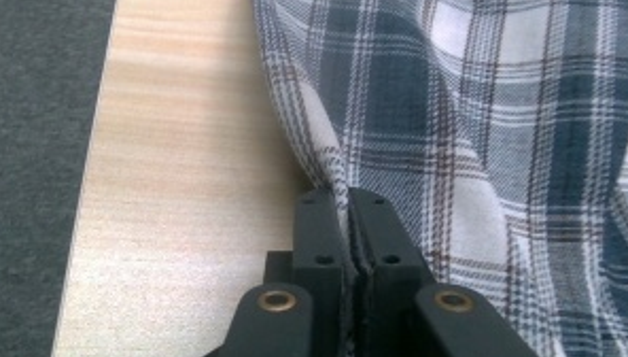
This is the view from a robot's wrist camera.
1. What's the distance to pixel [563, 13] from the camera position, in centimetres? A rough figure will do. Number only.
18
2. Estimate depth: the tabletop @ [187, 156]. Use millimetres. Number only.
133
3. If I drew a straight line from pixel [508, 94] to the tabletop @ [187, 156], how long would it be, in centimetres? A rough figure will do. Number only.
12
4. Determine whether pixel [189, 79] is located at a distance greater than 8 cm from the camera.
Yes
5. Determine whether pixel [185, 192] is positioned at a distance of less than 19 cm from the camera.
Yes
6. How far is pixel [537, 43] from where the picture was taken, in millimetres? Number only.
178
